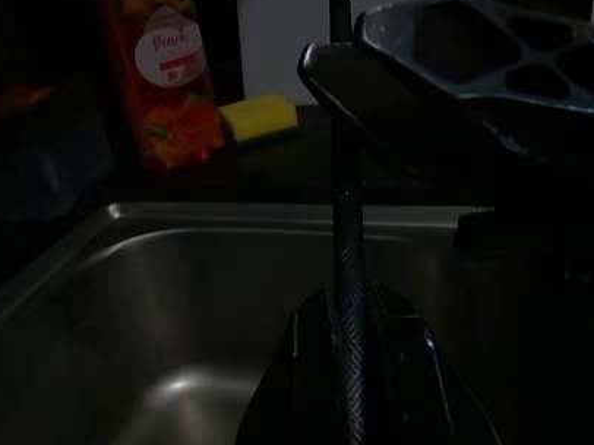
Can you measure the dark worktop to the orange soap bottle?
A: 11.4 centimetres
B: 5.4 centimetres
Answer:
A
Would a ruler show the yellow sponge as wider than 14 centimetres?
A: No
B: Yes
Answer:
A
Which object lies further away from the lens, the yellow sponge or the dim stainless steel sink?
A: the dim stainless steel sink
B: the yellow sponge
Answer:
B
